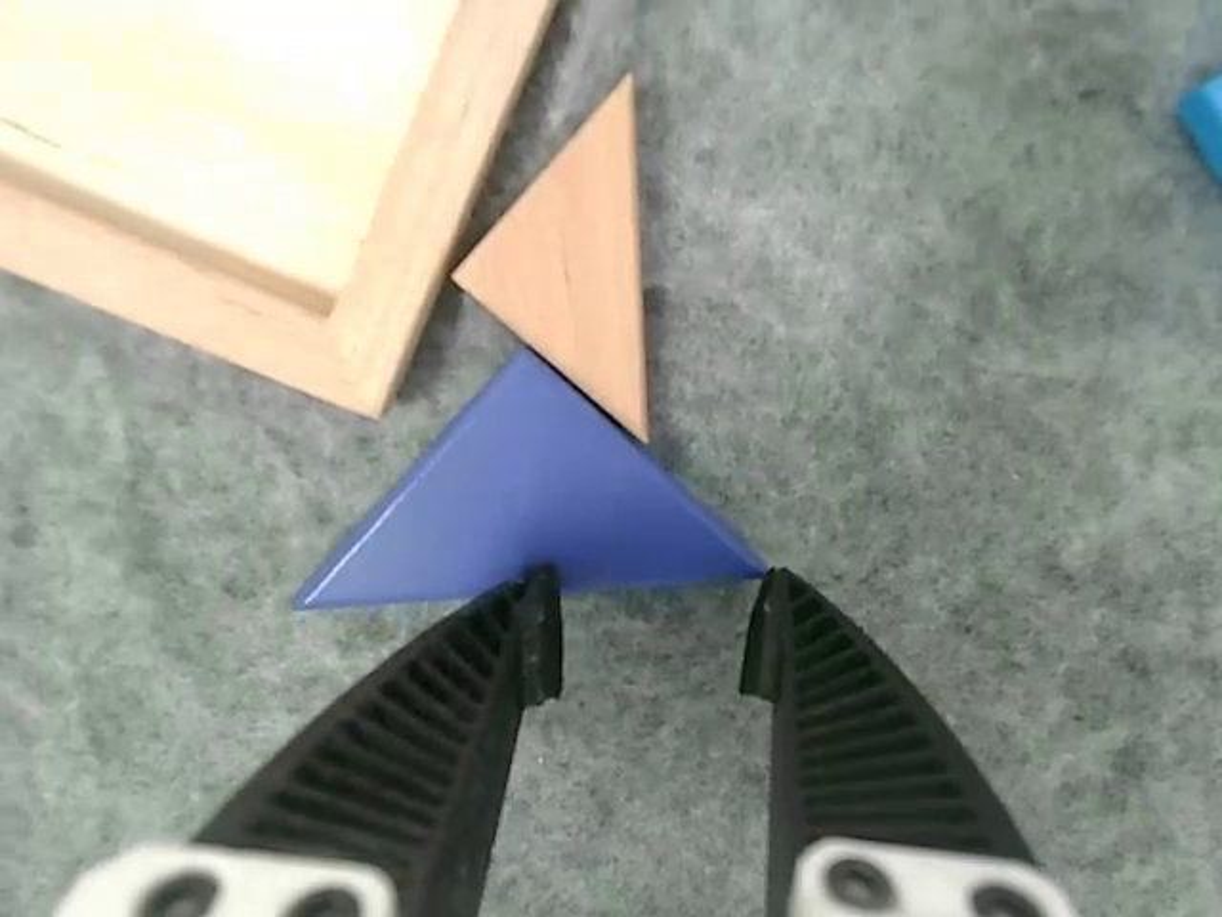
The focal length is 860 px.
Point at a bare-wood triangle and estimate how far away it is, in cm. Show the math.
Pixel: (573, 258)
Opposite edges: (460, 264), (639, 257)
Span in the image = √((639 - 460)² + (264 - 257)²) = 179 px
Real span ≈ 2.3 cm
Distance = focal length × real span / span in the image = 860 × 2.3 / 179 = 11.1 cm
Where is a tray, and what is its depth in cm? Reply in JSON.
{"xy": [413, 213], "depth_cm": 11.2}
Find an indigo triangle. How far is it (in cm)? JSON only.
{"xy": [526, 507], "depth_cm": 11.5}
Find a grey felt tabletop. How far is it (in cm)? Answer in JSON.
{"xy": [993, 342], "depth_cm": 12.9}
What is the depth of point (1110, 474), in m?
0.134
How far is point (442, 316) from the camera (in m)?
0.121
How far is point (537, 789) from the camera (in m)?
0.132
